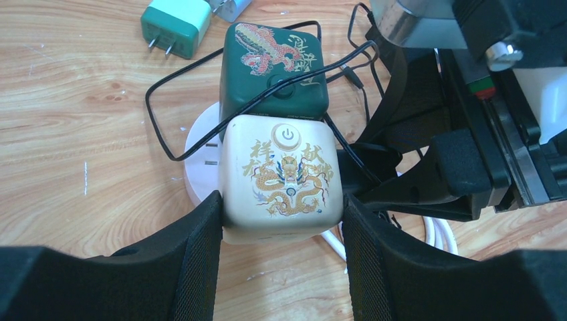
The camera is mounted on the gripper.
the point at [465, 248] to the point at [136, 46] straight line (centimeters) ... 33.6
the point at [134, 204] distance from lens (centimeters) ... 18.9
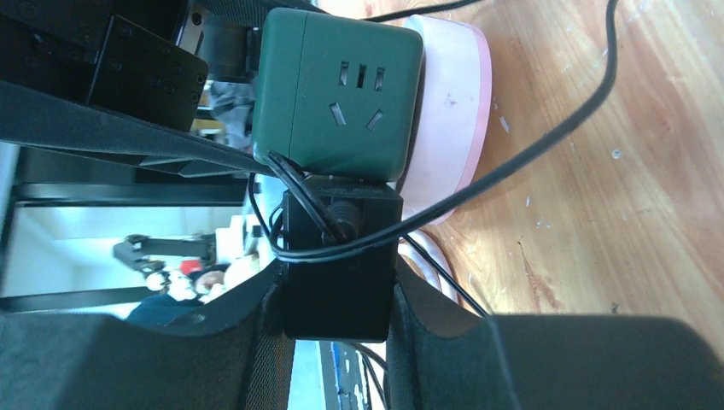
the point at [399, 104] to the point at [60, 33] straight line (centimeters) ... 13.2
the point at [222, 258] distance from lens (centimeters) ... 110.3
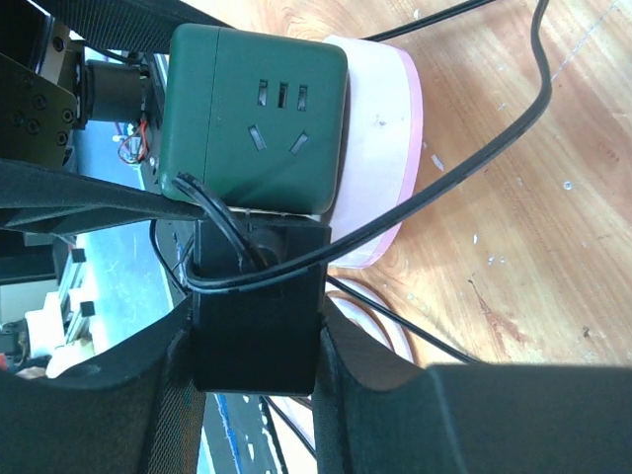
the point at [239, 35] to the point at [162, 339] straight line (centimeters) ... 9.3
the point at [443, 220] distance from lens (centimeters) ... 19.7
